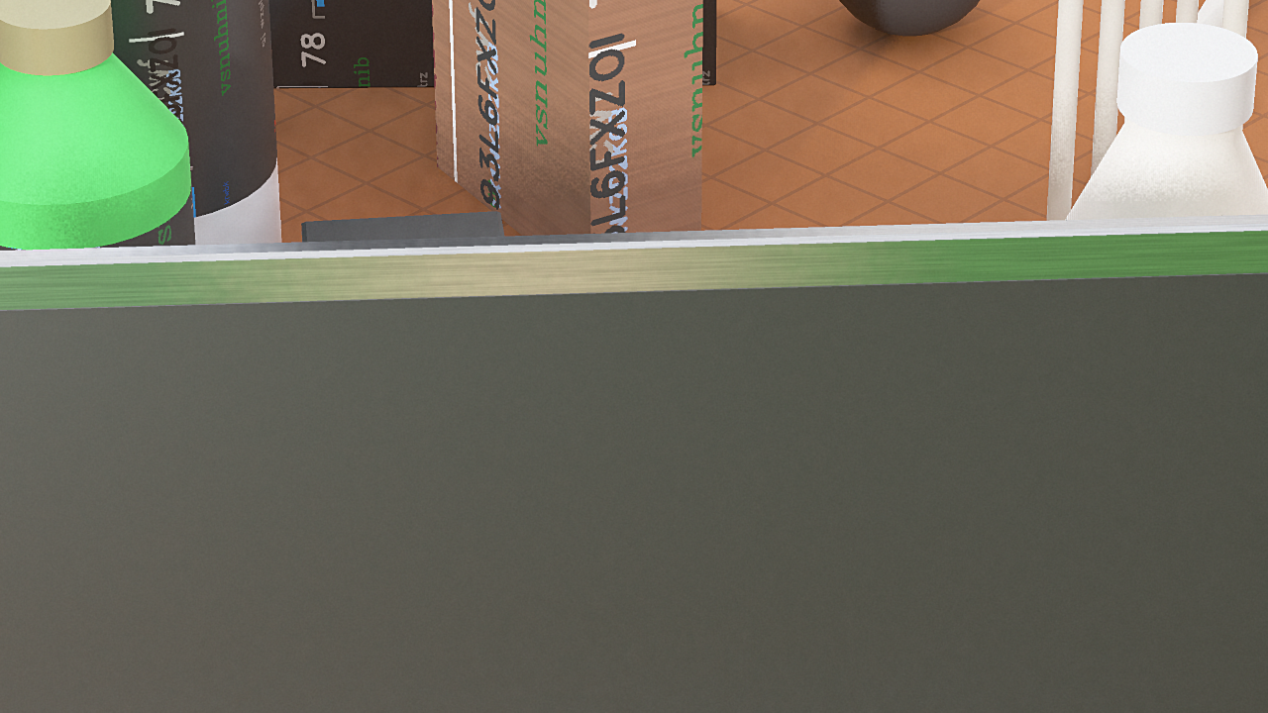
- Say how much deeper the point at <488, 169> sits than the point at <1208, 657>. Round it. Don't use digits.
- Forty-five centimetres
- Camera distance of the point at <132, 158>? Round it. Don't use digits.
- One hundred two centimetres
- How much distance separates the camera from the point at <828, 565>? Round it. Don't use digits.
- Seventy-three centimetres
